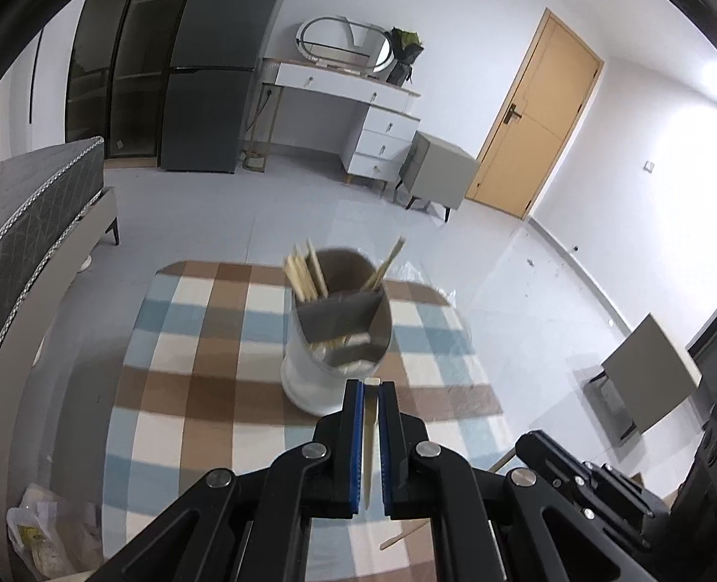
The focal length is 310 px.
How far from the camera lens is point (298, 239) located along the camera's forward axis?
4.264ft

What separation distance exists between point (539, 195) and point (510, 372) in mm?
2588

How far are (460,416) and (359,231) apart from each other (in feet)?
3.924

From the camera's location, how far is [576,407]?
3.327 feet

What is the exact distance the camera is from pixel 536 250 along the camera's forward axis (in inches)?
91.06

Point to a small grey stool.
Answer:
[653,375]

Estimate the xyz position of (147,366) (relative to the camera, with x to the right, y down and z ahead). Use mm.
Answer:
(-283, 94, 330)

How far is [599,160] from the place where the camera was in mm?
2057

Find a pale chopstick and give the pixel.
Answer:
[369,449]

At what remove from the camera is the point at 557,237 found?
259.8 centimetres

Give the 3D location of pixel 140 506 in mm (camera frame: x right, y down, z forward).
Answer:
(-237, 220, 200)

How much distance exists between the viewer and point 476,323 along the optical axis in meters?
1.224

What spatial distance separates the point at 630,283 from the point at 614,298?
0.708 feet

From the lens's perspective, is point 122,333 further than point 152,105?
No

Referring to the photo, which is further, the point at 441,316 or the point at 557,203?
the point at 557,203

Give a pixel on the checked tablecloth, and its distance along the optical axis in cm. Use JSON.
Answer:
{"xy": [195, 375], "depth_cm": 34.9}

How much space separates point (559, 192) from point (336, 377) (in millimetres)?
3272

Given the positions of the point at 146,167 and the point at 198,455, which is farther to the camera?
the point at 146,167

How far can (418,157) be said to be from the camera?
1768 millimetres

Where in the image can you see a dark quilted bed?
[32,216]

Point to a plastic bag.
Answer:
(46, 533)

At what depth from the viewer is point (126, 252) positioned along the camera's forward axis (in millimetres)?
924
